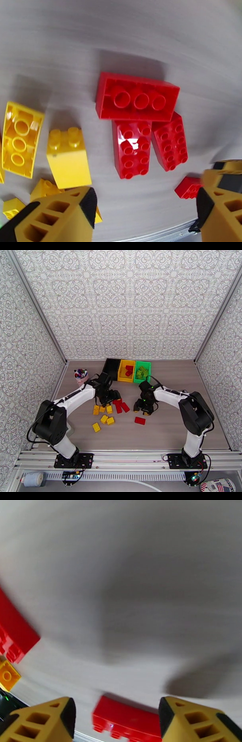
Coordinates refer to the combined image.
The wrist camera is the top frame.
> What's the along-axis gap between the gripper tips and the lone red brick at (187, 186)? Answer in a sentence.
The approach depth from the fingertips to the lone red brick at (187, 186) is about 100 millimeters.
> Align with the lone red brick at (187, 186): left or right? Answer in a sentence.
The lateral correction needed for the lone red brick at (187, 186) is to the right.
